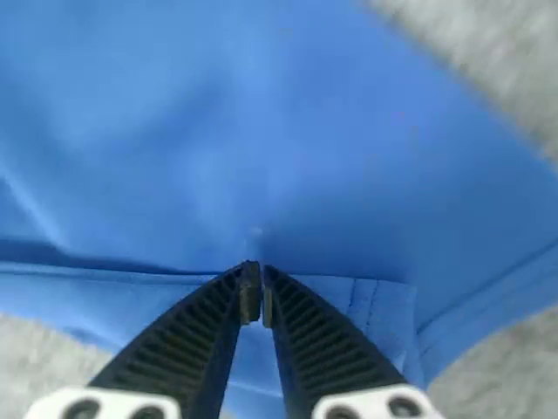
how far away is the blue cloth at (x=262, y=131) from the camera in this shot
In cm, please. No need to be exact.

approx. 11 cm

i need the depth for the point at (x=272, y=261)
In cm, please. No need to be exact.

approx. 13 cm

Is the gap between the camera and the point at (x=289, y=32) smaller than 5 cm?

no

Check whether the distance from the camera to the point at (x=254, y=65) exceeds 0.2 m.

no

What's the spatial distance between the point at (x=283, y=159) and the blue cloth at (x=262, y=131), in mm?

approx. 10 mm

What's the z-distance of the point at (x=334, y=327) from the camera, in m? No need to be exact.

approx. 0.10 m

